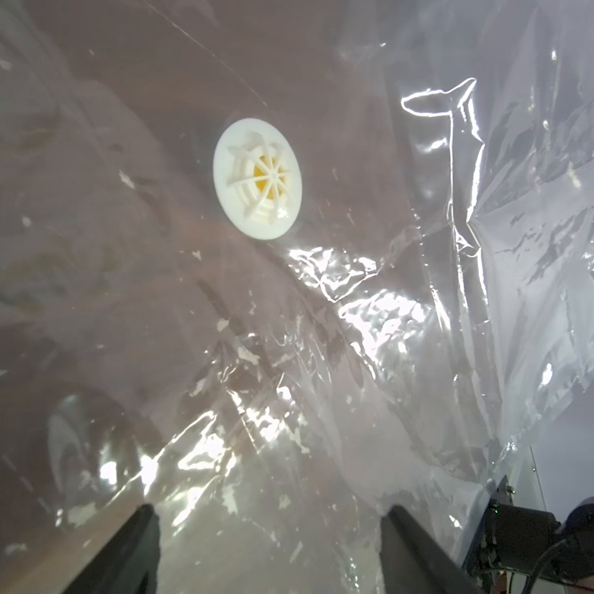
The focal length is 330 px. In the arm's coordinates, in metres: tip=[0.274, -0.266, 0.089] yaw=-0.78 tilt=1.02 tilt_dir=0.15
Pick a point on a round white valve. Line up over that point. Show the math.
Round white valve: pixel (259, 188)
Going straight down, the gripper lands at: (155, 465)
Error right in the image ~ 0.029 m
Error up in the image ~ 0.124 m
Image right, in the arm's axes = (cos(yaw), sin(yaw)) = (cos(-0.78), sin(-0.78)) = (0.711, -0.703)
Image up, in the arm's axes = (-sin(yaw), cos(yaw)) = (0.703, 0.711)
Move = error right * image right + error up * image up = 0.029 * (0.711, -0.703) + 0.124 * (0.703, 0.711) = (0.108, 0.068) m
Target = tip + move = (0.274, -0.266) + (0.108, 0.068) = (0.382, -0.198) m
Distance to move = sqrt(0.108**2 + 0.068**2) = 0.128 m
Lined up before moving (within 0.02 m)? 0.128 >= 0.02, so no
